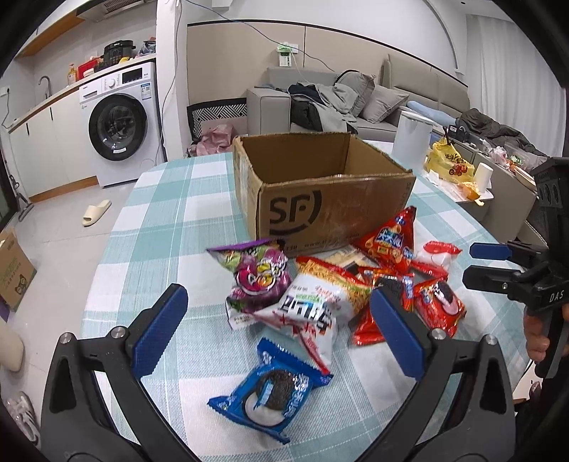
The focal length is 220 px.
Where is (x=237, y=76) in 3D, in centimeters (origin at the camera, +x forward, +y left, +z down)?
(159.9, 36.3, -129.5)

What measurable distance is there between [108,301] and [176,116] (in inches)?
56.27

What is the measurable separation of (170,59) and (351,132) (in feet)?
4.28

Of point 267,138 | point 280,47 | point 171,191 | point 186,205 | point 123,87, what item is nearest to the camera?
point 267,138

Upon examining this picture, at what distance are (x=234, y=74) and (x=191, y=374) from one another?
206.0cm

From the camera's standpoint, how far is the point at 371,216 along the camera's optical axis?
0.827 ft

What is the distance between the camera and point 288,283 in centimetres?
20.0

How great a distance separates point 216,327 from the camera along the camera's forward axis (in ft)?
0.61

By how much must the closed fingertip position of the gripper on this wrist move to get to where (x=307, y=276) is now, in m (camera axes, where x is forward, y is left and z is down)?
(0.048, -0.025, 0.010)

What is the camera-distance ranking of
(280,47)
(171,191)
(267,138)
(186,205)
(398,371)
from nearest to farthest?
(398,371)
(267,138)
(186,205)
(171,191)
(280,47)

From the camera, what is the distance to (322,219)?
232 mm

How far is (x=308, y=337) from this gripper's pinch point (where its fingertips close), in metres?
0.06

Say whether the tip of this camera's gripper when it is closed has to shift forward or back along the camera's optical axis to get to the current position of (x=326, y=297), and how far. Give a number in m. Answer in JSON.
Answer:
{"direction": "forward", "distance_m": 0.022}

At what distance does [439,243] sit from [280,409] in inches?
10.50

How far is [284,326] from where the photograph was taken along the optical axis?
0.16 m

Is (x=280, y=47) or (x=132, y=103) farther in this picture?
(x=280, y=47)

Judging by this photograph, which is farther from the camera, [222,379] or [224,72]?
[224,72]

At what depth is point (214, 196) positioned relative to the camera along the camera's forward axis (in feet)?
1.22

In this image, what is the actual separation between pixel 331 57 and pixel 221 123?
1252 millimetres

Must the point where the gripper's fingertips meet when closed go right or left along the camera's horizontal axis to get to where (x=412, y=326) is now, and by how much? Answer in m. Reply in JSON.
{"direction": "right", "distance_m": 0.053}

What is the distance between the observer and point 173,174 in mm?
445

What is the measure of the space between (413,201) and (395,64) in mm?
2299

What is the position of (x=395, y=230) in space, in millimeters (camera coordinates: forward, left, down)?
(229, -136, 8)

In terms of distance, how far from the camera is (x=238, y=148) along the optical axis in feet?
0.90

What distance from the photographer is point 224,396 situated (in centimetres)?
12.0

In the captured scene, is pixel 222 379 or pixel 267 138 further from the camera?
pixel 267 138

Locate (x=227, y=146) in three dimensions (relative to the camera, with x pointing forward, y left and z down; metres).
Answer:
(1.722, 0.427, -0.643)
